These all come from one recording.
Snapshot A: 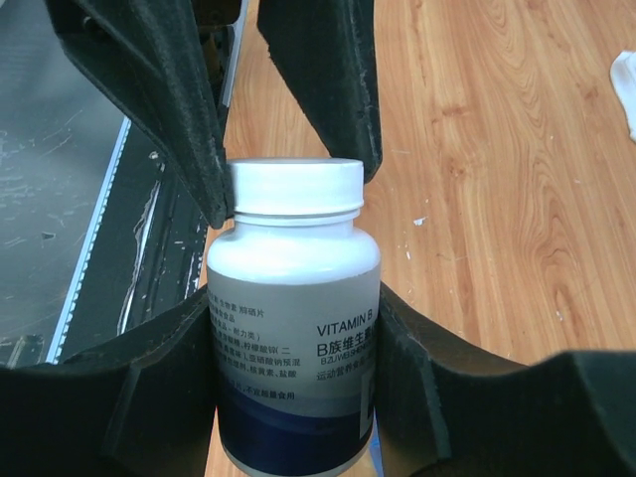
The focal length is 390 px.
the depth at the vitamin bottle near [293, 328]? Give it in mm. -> 92 millimetres.
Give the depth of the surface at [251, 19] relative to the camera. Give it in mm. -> 566 millimetres.
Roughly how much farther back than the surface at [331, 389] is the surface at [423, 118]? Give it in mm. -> 380 millimetres.
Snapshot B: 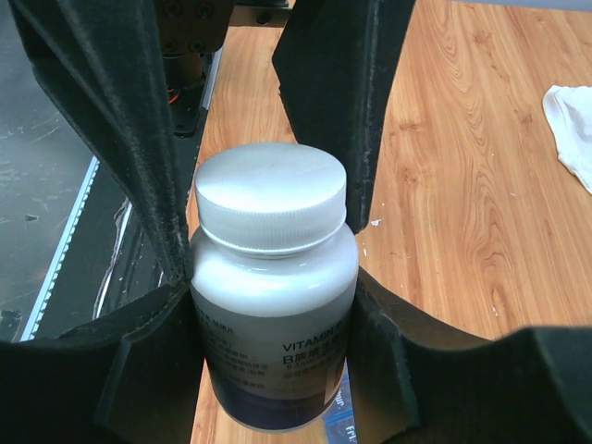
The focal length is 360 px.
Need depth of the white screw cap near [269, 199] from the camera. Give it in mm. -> 80 millimetres.
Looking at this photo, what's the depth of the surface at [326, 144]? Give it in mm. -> 118 millimetres.
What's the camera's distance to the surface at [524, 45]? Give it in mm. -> 612 millimetres.
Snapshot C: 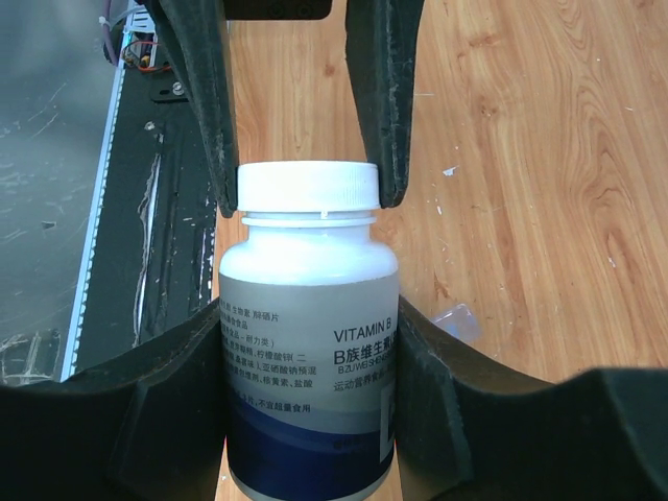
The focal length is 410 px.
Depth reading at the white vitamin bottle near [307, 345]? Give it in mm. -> 92 millimetres.
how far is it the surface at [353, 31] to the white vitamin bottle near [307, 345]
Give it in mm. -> 87 millimetres.
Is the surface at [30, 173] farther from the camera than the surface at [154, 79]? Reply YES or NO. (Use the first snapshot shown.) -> YES.
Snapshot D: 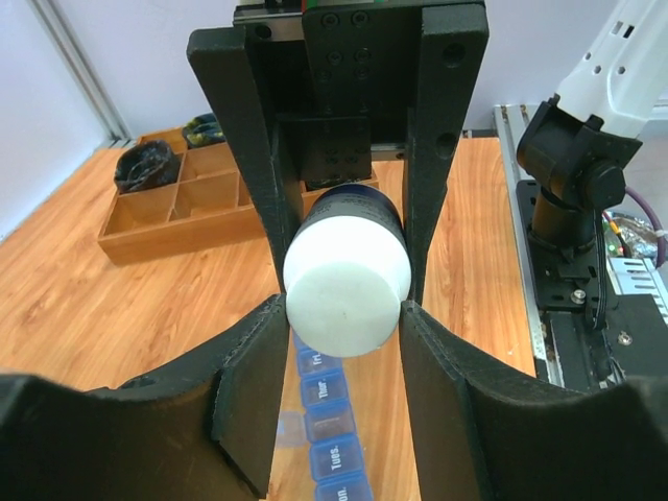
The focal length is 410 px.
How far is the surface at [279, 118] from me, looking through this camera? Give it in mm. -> 179 millimetres.
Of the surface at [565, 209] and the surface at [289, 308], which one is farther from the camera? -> The surface at [565, 209].
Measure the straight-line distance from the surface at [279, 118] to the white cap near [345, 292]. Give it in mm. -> 89 millimetres.
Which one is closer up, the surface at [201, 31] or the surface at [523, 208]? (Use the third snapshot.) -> The surface at [201, 31].
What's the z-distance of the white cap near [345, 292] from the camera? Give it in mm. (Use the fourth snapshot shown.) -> 135 millimetres.
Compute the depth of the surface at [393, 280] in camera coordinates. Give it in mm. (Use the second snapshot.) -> 398 millimetres.
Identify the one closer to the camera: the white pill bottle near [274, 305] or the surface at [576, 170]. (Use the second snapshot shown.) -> The white pill bottle near [274, 305].
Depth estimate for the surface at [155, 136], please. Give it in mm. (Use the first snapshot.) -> 108 millimetres.
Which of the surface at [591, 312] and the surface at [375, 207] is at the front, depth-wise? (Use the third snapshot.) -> The surface at [375, 207].
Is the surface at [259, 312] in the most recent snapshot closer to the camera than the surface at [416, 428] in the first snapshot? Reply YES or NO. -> NO.
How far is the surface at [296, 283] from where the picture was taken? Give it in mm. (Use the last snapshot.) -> 135 millimetres.
